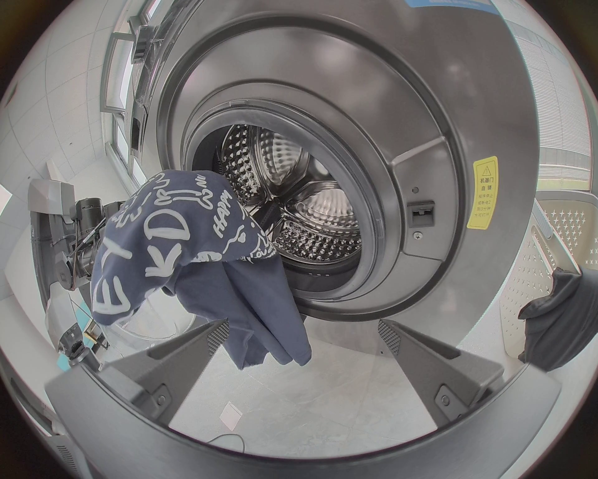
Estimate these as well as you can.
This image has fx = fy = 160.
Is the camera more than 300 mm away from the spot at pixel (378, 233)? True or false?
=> False
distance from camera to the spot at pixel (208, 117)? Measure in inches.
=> 5.2 in
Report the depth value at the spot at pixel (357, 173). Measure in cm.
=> 11.4 cm
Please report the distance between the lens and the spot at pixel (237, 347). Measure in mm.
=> 214 mm
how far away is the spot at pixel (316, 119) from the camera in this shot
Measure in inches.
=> 4.0 in
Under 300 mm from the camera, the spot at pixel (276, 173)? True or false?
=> False
